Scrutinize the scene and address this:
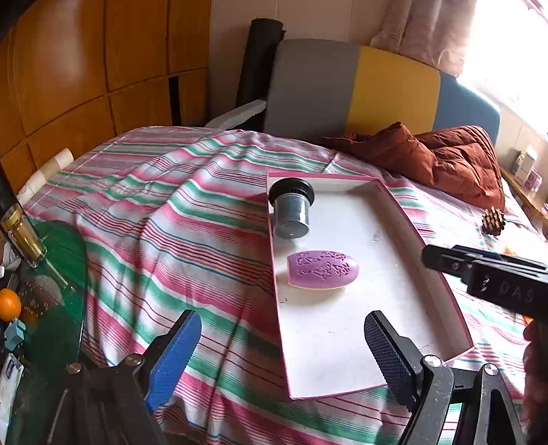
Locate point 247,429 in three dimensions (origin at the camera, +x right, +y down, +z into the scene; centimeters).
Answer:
(-2.2, 15.3, 12.0)

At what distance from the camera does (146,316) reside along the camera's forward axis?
7.14 inches

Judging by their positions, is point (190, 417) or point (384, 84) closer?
point (190, 417)

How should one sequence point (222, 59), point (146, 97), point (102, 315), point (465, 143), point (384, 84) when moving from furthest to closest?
point (222, 59)
point (146, 97)
point (384, 84)
point (465, 143)
point (102, 315)

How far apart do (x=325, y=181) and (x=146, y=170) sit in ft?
1.118

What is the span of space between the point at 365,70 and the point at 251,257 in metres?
0.953

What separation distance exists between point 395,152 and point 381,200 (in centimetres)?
16.0

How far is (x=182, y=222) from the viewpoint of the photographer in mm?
300

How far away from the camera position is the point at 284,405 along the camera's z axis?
136mm

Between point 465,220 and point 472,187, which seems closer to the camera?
point 465,220

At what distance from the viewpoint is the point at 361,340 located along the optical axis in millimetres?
178

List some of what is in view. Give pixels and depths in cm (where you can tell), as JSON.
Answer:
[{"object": "orange", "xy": [7, 305]}, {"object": "green glass side table", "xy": [39, 286]}, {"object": "black lid", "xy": [291, 186], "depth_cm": 27.7}, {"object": "gold-capped bottle", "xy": [17, 226]}]

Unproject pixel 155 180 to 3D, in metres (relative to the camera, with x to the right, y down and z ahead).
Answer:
(-0.217, -0.081, 0.381)

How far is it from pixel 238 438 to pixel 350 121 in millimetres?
1052

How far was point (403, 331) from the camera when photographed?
182 mm

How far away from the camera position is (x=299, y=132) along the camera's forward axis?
3.290ft

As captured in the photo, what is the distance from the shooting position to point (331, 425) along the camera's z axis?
122 millimetres

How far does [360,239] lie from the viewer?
0.917ft
